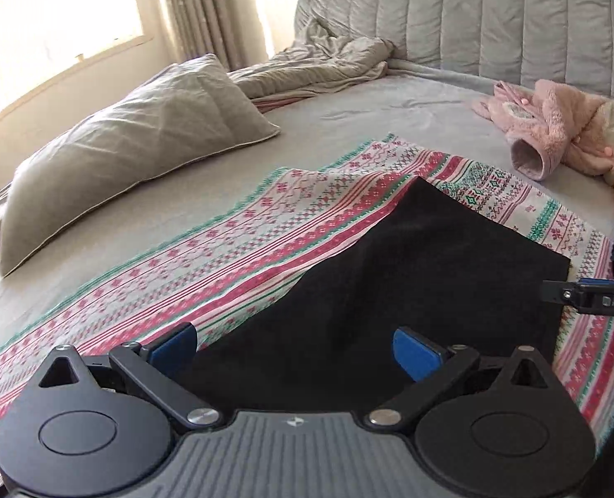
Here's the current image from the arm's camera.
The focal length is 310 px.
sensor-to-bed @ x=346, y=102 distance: 28.0 in
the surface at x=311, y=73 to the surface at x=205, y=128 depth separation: 11.5 in
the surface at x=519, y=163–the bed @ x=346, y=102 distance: 18.2 in
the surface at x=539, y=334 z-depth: 7.6 in
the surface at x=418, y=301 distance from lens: 9.7 in
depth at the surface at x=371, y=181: 14.3 in
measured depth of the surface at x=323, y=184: 14.8 in
